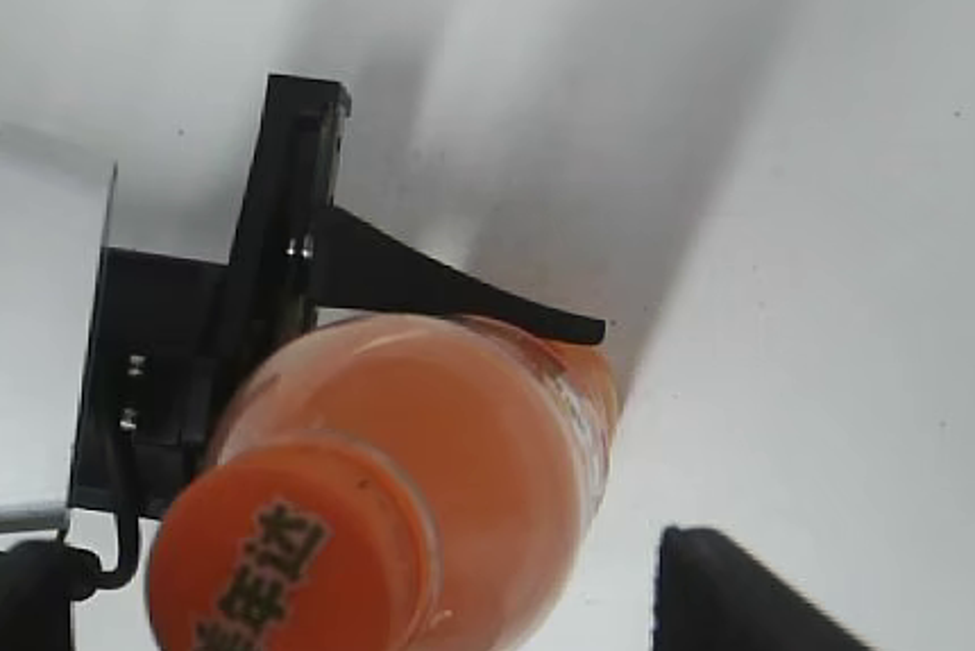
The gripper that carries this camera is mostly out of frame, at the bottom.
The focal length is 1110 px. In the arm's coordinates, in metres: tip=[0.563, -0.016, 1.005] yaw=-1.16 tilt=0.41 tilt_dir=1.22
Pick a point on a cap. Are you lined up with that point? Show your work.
Cap: at (293, 581)
Where the gripper would land: (366, 619)
Offset right in the image ≈ -0.008 m
Offset up in the image ≈ 0.005 m
Image right, in the arm's axes = (cos(yaw), sin(yaw)) = (cos(-1.16), sin(-1.16)) = (0.399, -0.917)
Image up, in the arm's axes = (-sin(yaw), cos(yaw)) = (0.917, 0.399)
Move = offset right × image right + offset up × image up = -0.008 × (0.399, -0.917) + 0.005 × (0.917, 0.399) = (0.001, 0.009) m
Target = tip + move = (0.563, -0.016) + (0.001, 0.009) = (0.564, -0.007) m
Distance to move = √(0.001² + 0.009²) = 0.009 m
Lined up (within 0.02 m)? 0.009 < 0.02, so yes
